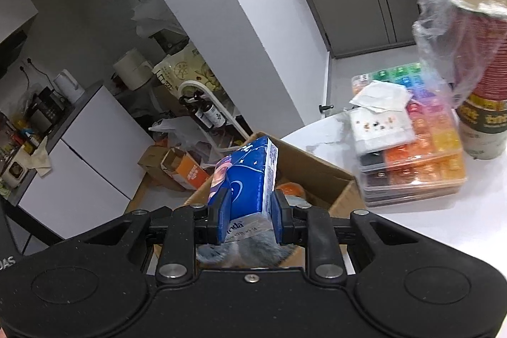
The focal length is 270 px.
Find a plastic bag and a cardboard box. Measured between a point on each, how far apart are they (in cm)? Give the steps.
Plastic bag: at (467, 19), depth ≈ 16.4 cm
Cardboard box: at (177, 162), depth ≈ 137.3 cm
Difference in the image plane ≈ 64.6 cm
Depth difference = 137.3 - 16.4 = 120.9 cm
Distance = sqrt(difference in the image plane^2 + depth difference^2) = sqrt(64.6^2 + 120.9^2) = 137.1 cm
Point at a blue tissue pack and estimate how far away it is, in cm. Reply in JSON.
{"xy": [247, 172], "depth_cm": 15.3}
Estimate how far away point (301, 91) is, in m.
1.158
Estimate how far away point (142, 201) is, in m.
1.713
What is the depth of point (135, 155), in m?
1.720
